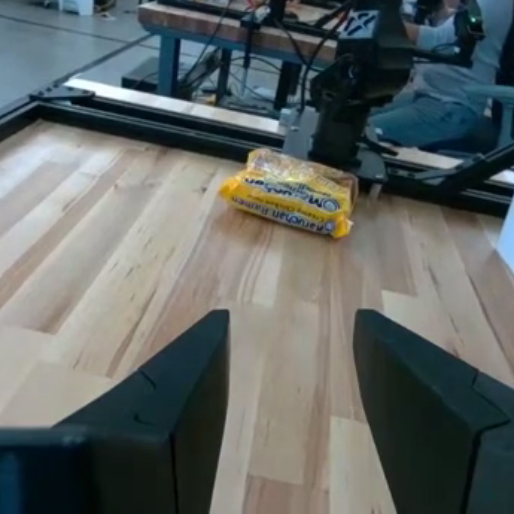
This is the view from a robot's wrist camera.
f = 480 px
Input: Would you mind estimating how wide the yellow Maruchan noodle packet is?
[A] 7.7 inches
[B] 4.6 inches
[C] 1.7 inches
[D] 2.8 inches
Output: [B]
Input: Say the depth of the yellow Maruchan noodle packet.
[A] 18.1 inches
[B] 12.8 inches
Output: [A]
